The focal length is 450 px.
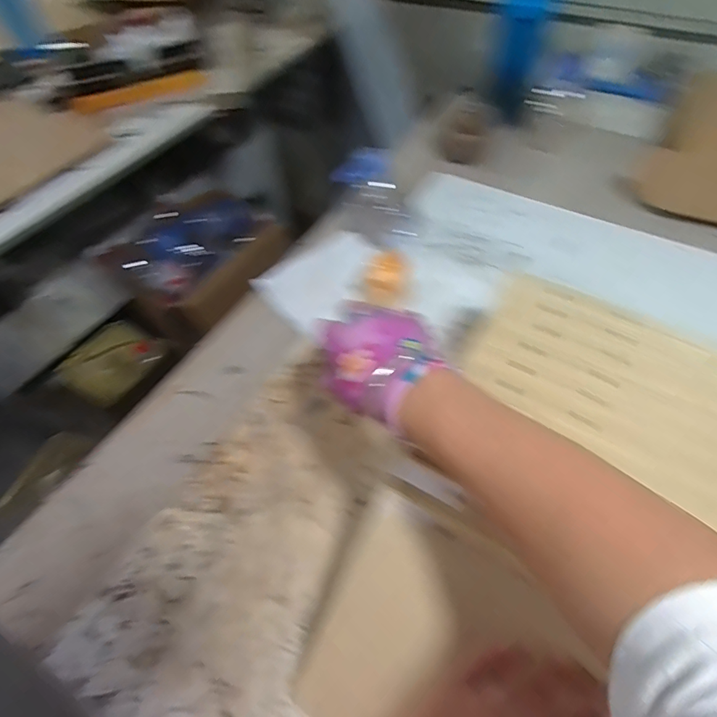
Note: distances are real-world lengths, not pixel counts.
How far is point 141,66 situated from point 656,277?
1189 millimetres

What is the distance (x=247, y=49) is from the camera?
3.883ft

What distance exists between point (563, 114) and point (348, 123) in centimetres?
100.9

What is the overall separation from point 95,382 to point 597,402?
1.536 m

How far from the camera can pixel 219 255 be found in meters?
1.436

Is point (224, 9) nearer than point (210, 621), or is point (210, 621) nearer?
point (210, 621)

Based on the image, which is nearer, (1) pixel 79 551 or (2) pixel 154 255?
(1) pixel 79 551

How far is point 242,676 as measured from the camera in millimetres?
387

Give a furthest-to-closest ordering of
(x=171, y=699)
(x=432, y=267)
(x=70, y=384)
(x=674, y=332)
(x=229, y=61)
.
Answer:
(x=70, y=384), (x=229, y=61), (x=432, y=267), (x=674, y=332), (x=171, y=699)

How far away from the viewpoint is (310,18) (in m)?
1.293

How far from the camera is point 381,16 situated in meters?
1.312

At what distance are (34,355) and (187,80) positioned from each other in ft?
3.056

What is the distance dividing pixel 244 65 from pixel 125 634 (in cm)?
124.3

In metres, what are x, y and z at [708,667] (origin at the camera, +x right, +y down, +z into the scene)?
(0.116, 0.103, 0.148)

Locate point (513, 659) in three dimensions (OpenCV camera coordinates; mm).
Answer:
(101, 195, 289)

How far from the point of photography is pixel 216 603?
423 millimetres

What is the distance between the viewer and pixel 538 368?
0.400 metres

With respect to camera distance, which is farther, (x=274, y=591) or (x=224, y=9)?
(x=224, y=9)

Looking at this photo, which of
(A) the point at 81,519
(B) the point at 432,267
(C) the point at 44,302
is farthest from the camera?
(C) the point at 44,302

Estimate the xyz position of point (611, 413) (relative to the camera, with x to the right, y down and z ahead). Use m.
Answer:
(0.211, 0.046, 0.371)

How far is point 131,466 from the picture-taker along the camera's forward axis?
0.509 metres

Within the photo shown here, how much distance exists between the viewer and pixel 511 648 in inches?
11.47

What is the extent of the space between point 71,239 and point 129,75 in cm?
45.2
